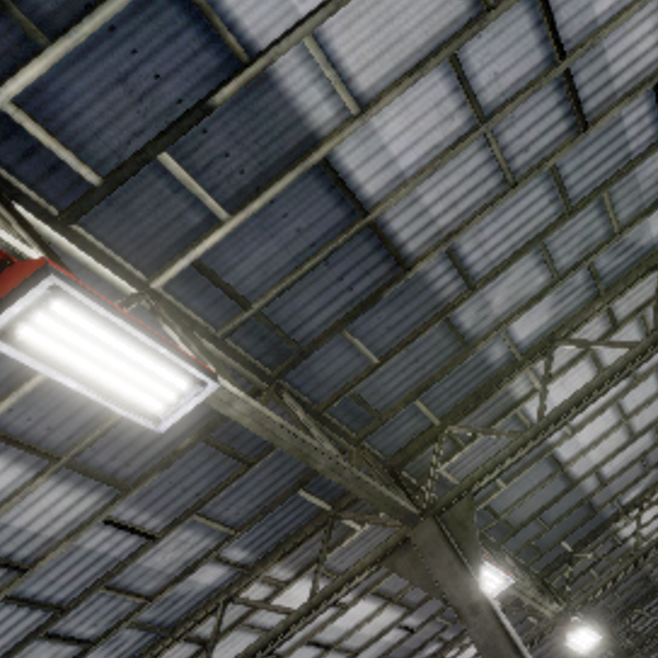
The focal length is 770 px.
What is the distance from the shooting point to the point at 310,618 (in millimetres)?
10096

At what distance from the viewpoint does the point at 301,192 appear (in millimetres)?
7173

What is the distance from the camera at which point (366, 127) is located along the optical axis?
6995 mm

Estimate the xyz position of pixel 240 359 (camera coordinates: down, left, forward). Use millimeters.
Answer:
(335, 799, 7966)

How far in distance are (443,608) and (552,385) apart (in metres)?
6.16

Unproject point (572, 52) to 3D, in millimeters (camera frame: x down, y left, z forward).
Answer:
(-2607, -2345, 7271)

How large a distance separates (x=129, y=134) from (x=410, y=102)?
7.75 feet

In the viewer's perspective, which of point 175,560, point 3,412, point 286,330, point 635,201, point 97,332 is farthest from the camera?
point 175,560

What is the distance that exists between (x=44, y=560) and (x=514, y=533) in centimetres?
837

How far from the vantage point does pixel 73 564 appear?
9280mm

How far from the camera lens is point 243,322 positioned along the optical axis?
307 inches

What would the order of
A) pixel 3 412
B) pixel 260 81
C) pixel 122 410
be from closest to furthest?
pixel 122 410, pixel 260 81, pixel 3 412

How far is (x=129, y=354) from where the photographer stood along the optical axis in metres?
5.56

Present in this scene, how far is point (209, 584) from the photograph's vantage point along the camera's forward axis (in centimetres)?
1075

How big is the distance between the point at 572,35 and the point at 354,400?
462 cm

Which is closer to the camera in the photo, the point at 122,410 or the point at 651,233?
the point at 122,410

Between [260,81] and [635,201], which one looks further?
[635,201]

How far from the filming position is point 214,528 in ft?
32.7

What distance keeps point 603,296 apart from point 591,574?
34.8 feet

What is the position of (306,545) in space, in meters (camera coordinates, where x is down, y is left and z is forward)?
(3.15, 0.26, 11.17)

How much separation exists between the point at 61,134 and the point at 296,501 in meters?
5.81

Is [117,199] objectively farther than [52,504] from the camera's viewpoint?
No

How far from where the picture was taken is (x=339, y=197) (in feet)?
24.2
